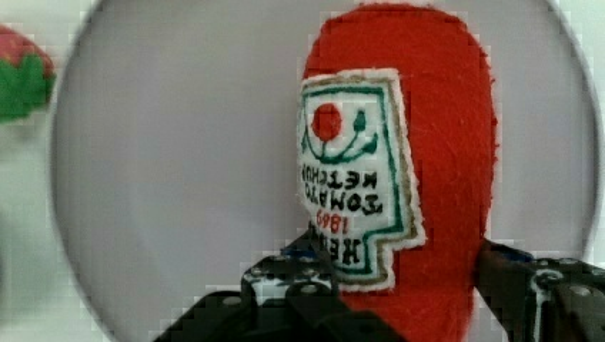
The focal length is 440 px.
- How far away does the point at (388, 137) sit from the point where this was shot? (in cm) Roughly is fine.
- About 12 centimeters.
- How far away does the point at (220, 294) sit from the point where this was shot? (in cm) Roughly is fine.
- About 11 centimeters.
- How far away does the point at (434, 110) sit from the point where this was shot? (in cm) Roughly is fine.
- About 12 centimeters.
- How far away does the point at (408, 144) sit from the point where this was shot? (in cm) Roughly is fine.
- About 12 centimeters.
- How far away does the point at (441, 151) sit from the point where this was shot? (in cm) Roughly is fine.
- About 12 centimeters.
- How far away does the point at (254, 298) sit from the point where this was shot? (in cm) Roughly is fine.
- About 11 centimeters.
